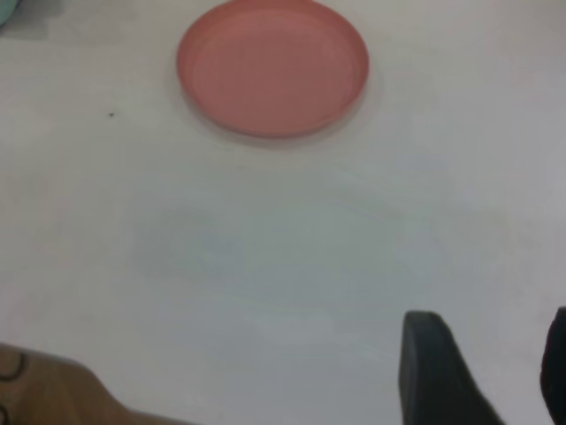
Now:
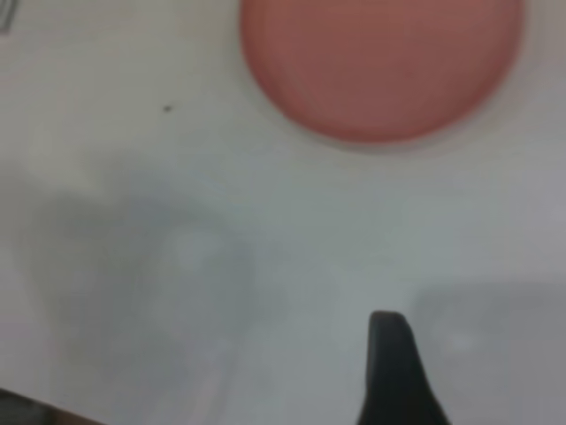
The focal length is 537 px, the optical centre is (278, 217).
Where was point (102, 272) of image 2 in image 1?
[38, 225]
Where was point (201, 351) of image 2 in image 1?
[123, 282]
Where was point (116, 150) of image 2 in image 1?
[64, 139]
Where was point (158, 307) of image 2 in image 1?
[87, 251]
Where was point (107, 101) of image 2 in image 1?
[62, 107]
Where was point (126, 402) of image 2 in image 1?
[46, 326]
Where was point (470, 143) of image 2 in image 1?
[336, 147]
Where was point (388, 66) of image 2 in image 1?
[280, 99]
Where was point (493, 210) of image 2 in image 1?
[351, 186]
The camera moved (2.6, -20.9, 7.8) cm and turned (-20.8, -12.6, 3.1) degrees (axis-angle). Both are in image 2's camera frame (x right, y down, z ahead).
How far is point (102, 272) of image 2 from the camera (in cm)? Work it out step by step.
Match in image 1: (38, 225)
Lens distortion: small
With the camera's turn undone = (38, 225) rotated by (20.8, 12.6, -3.1) degrees = (156, 38)
Parallax in y = 38 - 272 = -234 px
Pixels from centre = 38 - 217 = -179 px
Depth = (focal length * move down - pixels from centre * move ahead) / parallax = (537 * (-20.9) - (-179) * 7.8) / (-234) = (-11223.3 - (-1396.2)) / (-234) = -9827.1 / (-234) = 42.0 cm
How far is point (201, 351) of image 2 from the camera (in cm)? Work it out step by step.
Match in image 1: (123, 282)
Lens distortion: small
With the camera's turn undone = (123, 282) rotated by (20.8, 12.6, -3.1) degrees = (243, 90)
Parallax in y = 90 - 351 = -261 px
Pixels from centre = 90 - 217 = -127 px
Depth = (focal length * move down - pixels from centre * move ahead) / parallax = (537 * (-20.9) - (-127) * 7.8) / (-261) = (-11223.3 - (-990.6)) / (-261) = -10232.7 / (-261) = 39.2 cm
